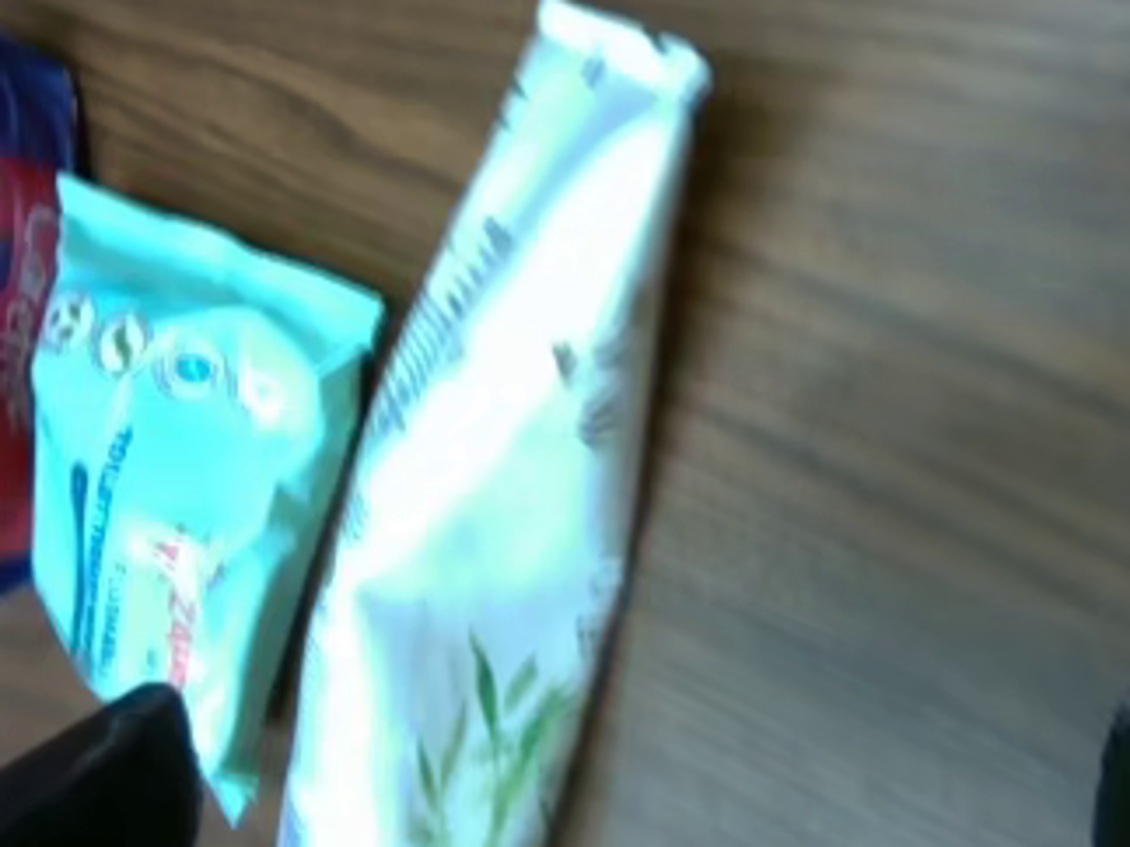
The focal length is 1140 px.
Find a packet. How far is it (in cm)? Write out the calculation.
Position in the image: (467, 600)
Endpoints: (359, 464), (629, 539)
Span in pixels = sqrt((629 - 359)^2 + (539 - 464)^2) = 280 px
Real span ≈ 5.2 cm
Distance = focal length * real span / span in pixels = 1140 * 5.2 / 280 = 21.2 cm
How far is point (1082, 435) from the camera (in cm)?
19.0
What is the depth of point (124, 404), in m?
0.235
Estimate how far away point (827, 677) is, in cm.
21.3
